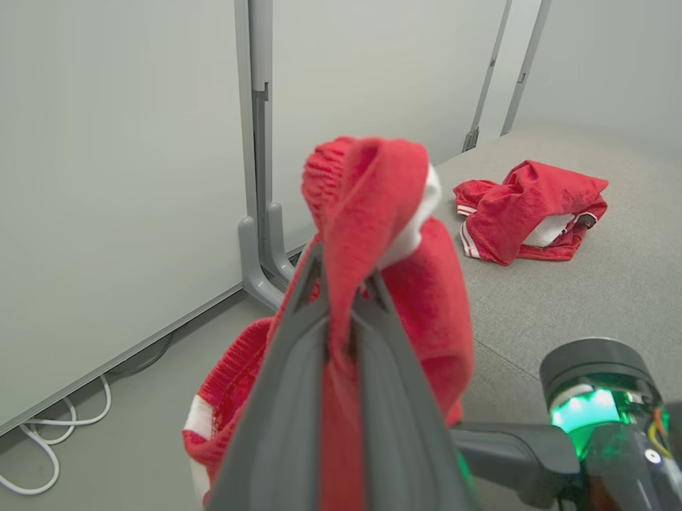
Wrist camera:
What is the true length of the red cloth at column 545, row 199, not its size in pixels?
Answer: 195 mm
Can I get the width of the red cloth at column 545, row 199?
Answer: 131 mm
